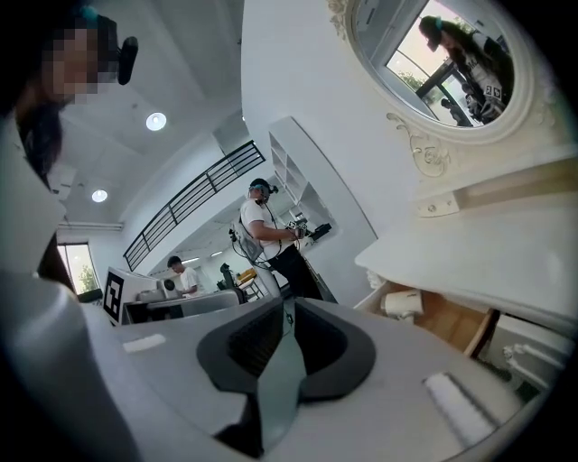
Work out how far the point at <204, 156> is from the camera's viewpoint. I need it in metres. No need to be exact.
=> 3.41
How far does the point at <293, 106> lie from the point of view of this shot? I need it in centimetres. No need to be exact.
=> 89
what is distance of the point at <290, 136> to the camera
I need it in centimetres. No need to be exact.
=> 103
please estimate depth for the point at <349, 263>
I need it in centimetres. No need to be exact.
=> 105
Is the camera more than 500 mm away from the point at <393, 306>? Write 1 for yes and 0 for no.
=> 0
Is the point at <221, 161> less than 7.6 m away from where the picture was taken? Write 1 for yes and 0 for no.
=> 1
